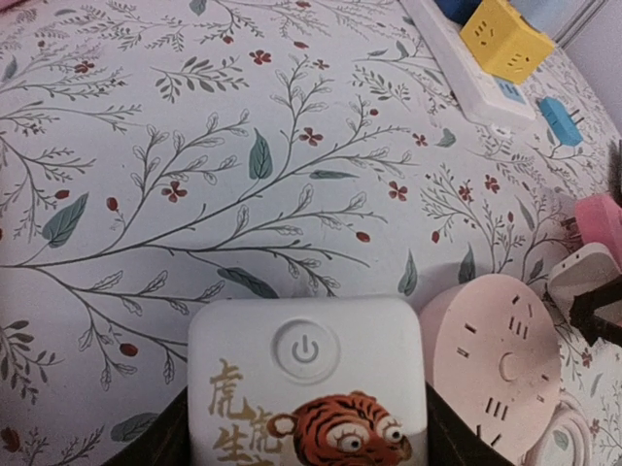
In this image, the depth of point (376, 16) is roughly 291 mm.
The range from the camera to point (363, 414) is 66 mm.
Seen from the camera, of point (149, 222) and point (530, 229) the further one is point (530, 229).
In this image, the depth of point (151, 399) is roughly 117 mm.
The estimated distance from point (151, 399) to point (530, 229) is 273 mm.
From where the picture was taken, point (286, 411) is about 65 mm away.
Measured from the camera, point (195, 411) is 65 mm away.
